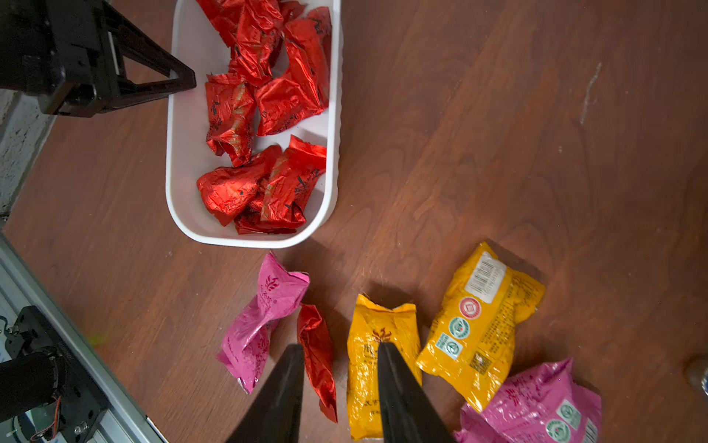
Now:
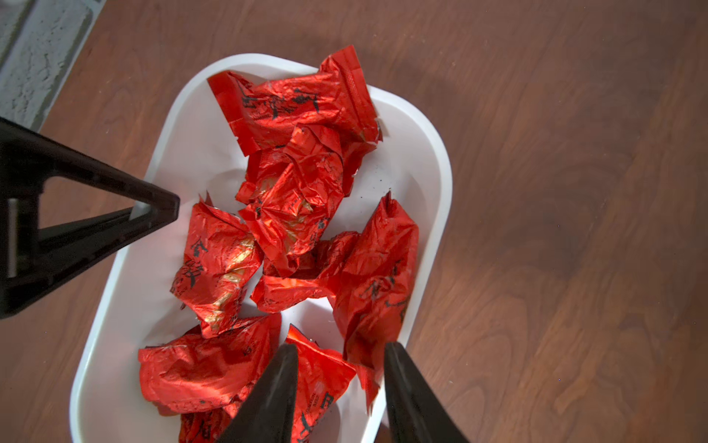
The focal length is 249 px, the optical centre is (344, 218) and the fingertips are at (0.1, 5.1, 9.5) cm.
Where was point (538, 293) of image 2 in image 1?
[411, 144]
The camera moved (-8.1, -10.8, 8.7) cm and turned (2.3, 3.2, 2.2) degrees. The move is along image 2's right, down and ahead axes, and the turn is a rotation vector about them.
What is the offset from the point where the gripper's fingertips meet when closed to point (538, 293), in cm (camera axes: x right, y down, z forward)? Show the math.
Same point in image 1: (411, 144)
Lens distortion: small
Without the rotation = (411, 144) rotated by (-2.3, -3.2, -2.2) degrees = (393, 153)
Shift in x = 393 - 538 = -145 px
Pixels from centre = 393 - 344 = 49 px
Depth = (focal length * move right - pixels from centre * move ahead) / shift = (249 * (-8.1) - 49 * 8.7) / (-145) = (-2016.9 - 426.3) / (-145) = -2443.2 / (-145) = 16.8 cm
Right of the camera: about 13.2 cm
Down from the camera: about 4.7 cm
From the fingertips = (right, down, depth) - fingertips = (13.2, 4.7, 16.8) - (0.1, 5.1, 9.5) = (13.1, -0.4, 7.3) cm
Between the fingers? no
